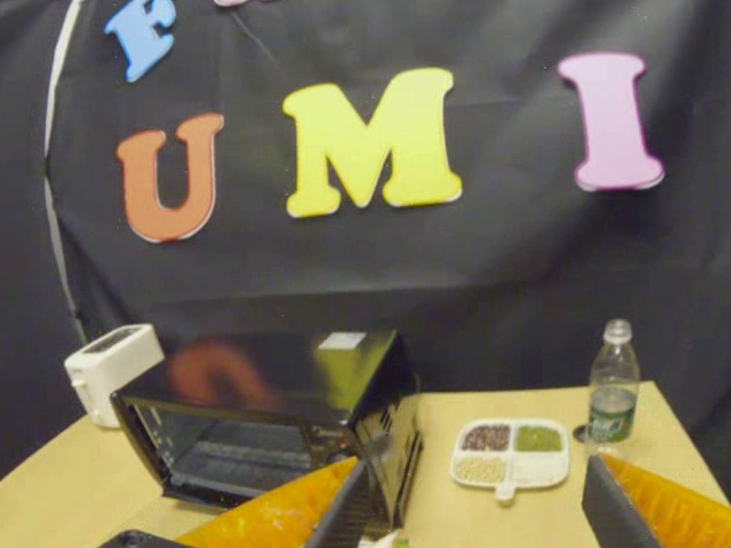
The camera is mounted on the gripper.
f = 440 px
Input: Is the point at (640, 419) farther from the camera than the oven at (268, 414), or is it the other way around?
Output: point at (640, 419)
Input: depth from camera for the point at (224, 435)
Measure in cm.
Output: 62.6
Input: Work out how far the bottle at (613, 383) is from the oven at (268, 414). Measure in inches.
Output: 14.9
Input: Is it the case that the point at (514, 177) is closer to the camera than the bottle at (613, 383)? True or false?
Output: false
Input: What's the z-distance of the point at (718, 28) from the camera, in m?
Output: 0.501
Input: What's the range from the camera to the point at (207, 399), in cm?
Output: 44.9
